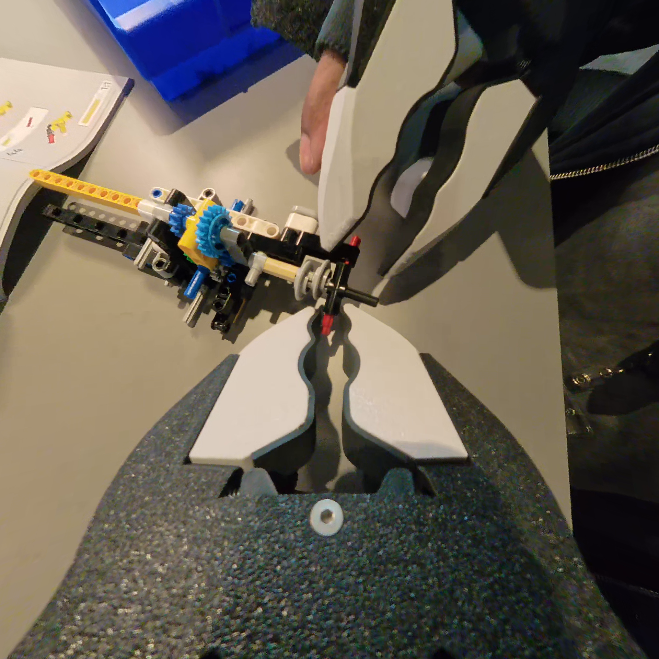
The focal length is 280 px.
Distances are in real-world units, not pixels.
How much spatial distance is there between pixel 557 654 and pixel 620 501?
22.4cm

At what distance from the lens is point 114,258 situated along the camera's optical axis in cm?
17.9

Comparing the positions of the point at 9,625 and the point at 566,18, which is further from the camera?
the point at 9,625

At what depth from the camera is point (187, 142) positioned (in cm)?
20.2

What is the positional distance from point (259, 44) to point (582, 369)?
13.13 inches

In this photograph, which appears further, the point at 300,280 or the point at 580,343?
the point at 580,343

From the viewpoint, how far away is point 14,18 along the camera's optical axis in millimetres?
247

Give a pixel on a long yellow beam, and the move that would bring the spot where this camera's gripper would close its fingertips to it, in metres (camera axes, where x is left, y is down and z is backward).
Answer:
(85, 187), offset (0.139, -0.072, -0.015)

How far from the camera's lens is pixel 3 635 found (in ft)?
0.420

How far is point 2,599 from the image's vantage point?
5.19 inches

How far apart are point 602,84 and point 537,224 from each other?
206 millimetres

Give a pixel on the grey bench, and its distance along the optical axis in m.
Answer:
(89, 374), 0.160 m

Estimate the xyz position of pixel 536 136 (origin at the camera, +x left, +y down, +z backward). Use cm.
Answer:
(-9.1, -8.5, -12.2)

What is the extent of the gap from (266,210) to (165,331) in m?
0.099

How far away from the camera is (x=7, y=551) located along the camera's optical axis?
13.7 cm

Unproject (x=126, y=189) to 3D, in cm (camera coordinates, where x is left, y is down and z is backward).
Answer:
(14.2, -9.7, -19.3)

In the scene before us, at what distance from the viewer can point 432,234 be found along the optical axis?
126mm

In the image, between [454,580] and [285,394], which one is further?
[285,394]

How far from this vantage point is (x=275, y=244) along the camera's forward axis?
5.31 inches
